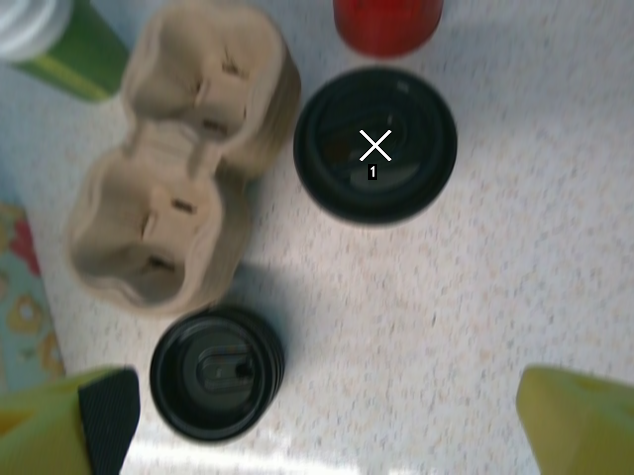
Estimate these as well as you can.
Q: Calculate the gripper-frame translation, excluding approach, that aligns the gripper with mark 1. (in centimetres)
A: 2.8 centimetres to the right / 2.8 centimetres up
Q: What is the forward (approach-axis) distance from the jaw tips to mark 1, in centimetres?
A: 13.4 centimetres
